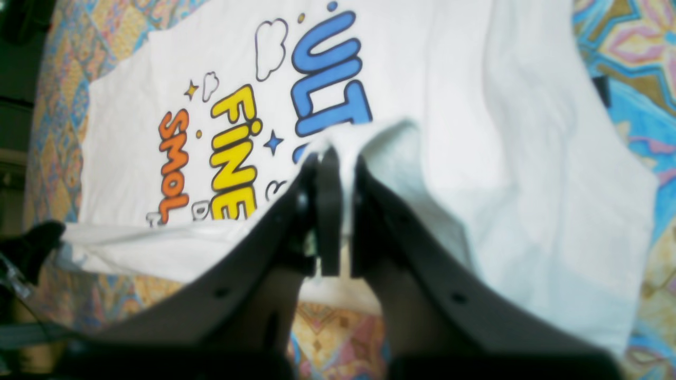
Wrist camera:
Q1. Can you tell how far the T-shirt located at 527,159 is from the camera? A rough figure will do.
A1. 15 centimetres

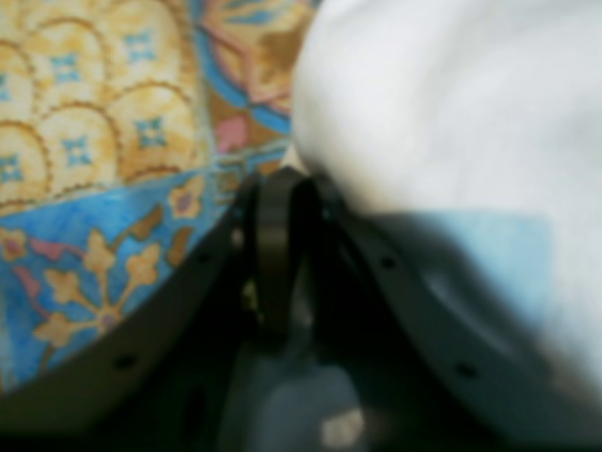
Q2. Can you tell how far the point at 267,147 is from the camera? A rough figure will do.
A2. 12 centimetres

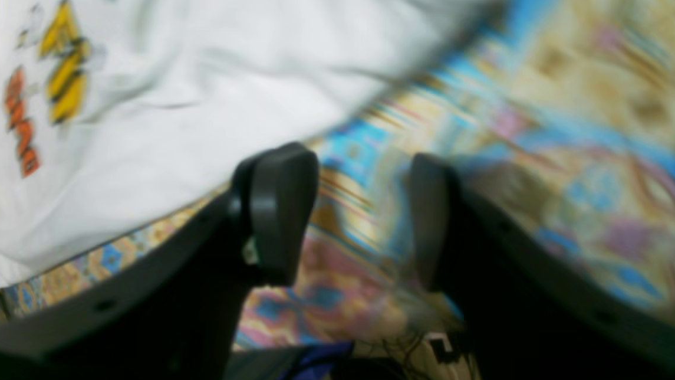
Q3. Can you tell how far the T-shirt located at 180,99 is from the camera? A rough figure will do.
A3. 19 centimetres

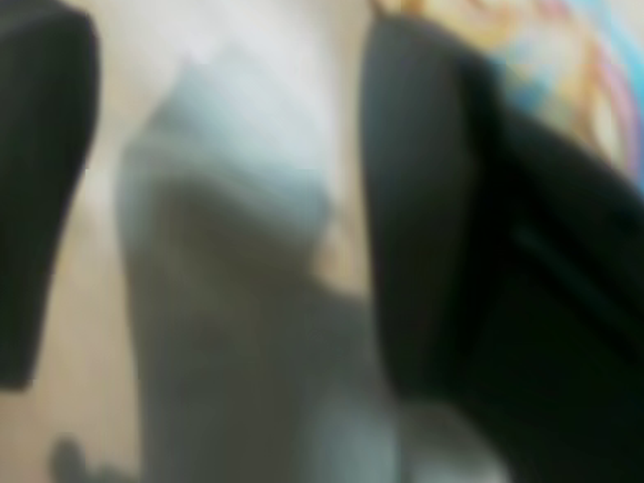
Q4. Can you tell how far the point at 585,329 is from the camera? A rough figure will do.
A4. 8 centimetres

